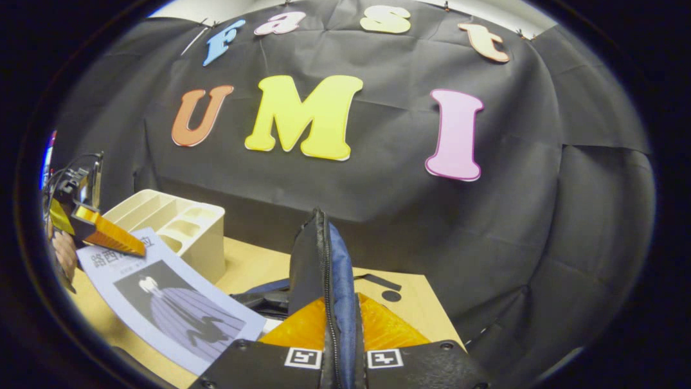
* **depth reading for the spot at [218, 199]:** 0.670 meters
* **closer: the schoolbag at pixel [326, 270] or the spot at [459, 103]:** The schoolbag at pixel [326, 270]
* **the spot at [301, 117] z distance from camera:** 0.610 meters
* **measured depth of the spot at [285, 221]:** 0.638 meters
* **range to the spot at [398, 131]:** 0.556 meters
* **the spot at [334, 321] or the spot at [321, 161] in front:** The spot at [334, 321]
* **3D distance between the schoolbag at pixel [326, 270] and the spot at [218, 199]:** 0.702 meters
